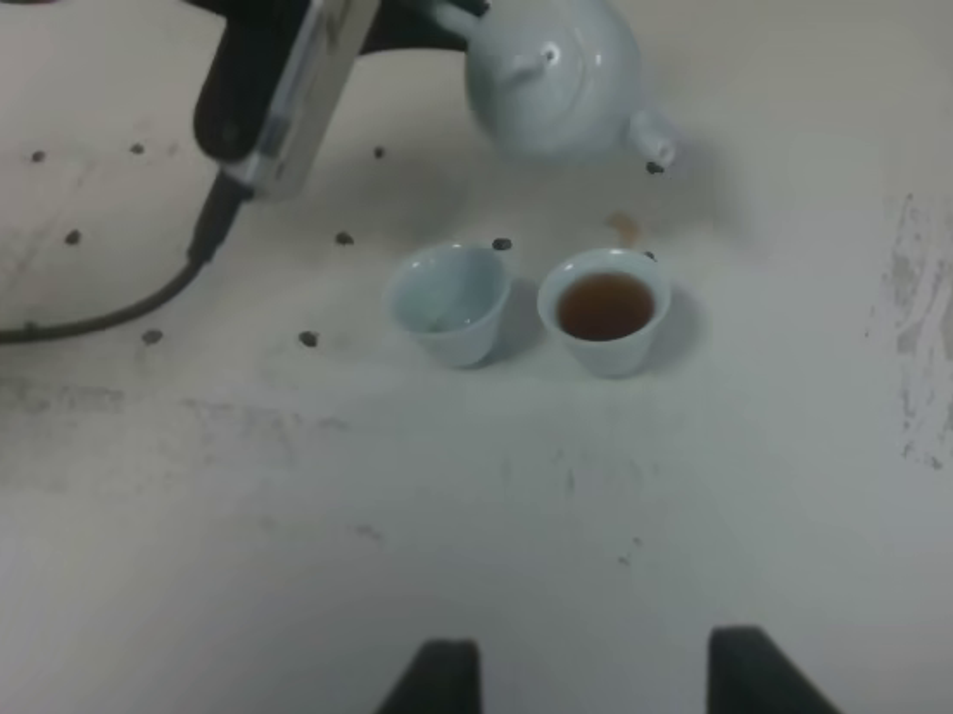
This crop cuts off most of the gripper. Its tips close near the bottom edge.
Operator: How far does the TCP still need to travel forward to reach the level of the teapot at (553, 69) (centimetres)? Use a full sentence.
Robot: Moving straight along its axis, the tool tip reaches the level of the teapot at (553, 69) after 33.0 cm.
